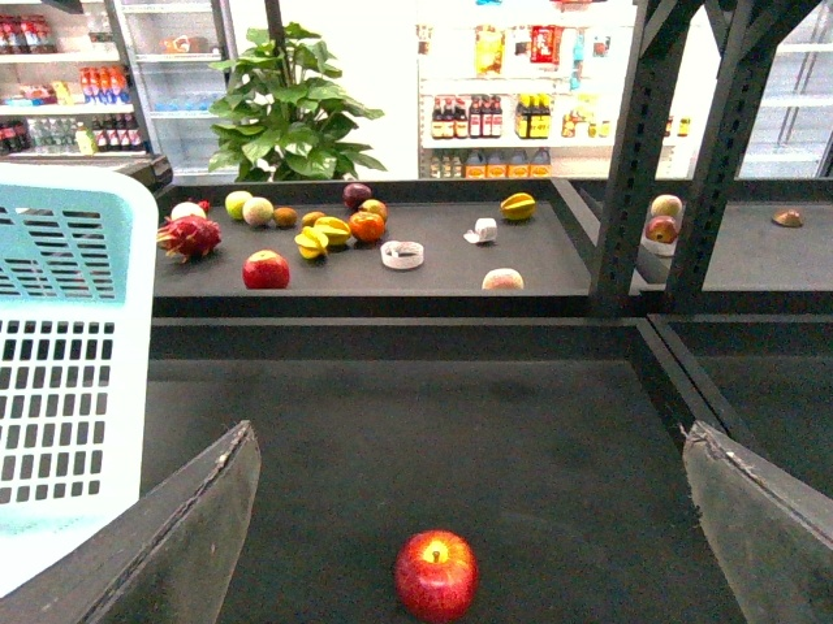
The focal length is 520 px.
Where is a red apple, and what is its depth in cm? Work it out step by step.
Pixel: (436, 573)
Endpoints: (395, 576), (478, 576)
Size in pixels = 478 - 395 = 83 px
Actual size ≈ 7.6 cm
Distance from the camera = focal length * actual size / size in pixels = 520 * 7.6 / 83 = 47.6 cm
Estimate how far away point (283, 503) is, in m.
0.605
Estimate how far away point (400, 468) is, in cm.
65.1
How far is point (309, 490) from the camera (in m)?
0.622
